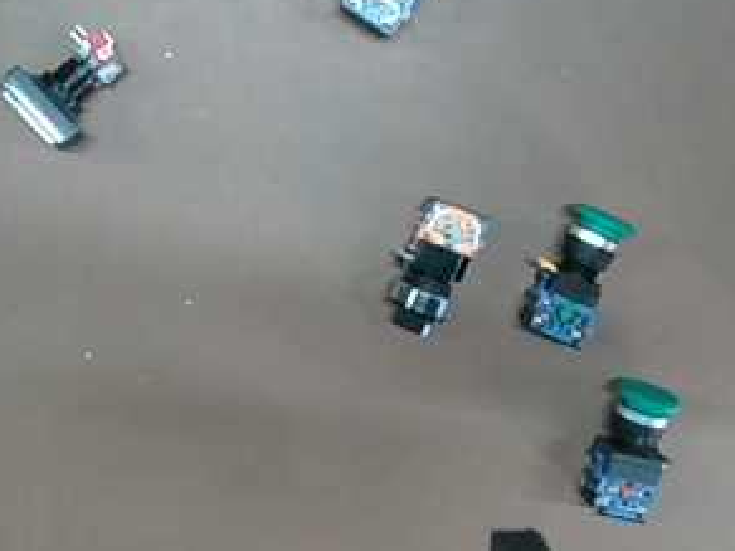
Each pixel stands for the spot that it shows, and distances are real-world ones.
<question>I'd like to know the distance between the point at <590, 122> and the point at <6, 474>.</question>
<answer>About 16.1 inches</answer>
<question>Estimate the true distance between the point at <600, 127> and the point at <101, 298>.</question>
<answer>About 12.2 inches</answer>
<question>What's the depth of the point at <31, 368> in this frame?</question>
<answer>About 22.4 inches</answer>
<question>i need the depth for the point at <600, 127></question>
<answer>About 23.1 inches</answer>
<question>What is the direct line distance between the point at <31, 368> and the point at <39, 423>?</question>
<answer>About 1.4 inches</answer>
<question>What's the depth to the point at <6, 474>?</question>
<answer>About 22.8 inches</answer>
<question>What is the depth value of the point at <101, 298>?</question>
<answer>About 22.3 inches</answer>
